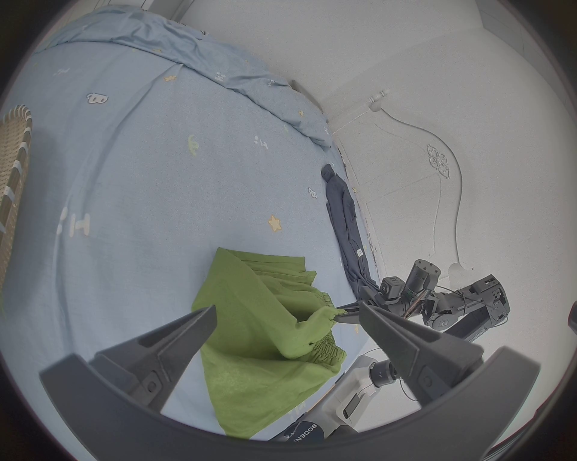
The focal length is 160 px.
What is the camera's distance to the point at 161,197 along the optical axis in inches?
7.15

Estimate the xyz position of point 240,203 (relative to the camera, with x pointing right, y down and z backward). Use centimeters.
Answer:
(-9.0, -5.2, -28.5)

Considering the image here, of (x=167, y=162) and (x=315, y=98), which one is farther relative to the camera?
(x=315, y=98)

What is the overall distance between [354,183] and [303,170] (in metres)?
0.61

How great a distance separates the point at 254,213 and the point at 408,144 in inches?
40.54

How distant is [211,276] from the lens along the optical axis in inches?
6.65

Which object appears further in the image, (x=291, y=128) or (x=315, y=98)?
(x=315, y=98)

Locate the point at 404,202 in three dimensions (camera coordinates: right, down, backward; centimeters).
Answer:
(65.4, -16.0, -74.4)

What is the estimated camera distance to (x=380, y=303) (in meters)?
0.23

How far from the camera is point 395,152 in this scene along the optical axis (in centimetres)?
78.1

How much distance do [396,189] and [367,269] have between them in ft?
1.66

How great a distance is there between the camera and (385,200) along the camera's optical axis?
0.82 meters

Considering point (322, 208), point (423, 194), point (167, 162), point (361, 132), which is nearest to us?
point (167, 162)

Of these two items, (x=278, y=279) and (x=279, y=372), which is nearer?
(x=279, y=372)

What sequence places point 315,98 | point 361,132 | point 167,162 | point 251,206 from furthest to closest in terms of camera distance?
point 315,98, point 361,132, point 251,206, point 167,162

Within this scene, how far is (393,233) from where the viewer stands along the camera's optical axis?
777 mm

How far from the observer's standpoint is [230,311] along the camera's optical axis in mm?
164

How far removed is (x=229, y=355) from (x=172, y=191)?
0.768 feet

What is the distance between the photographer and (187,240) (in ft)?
0.64

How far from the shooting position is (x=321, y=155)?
71.7 cm

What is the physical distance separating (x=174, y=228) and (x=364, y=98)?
1579 millimetres

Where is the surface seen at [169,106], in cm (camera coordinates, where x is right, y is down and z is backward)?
(-24.3, -25.3, -21.4)

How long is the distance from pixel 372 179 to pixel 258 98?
2.585ft
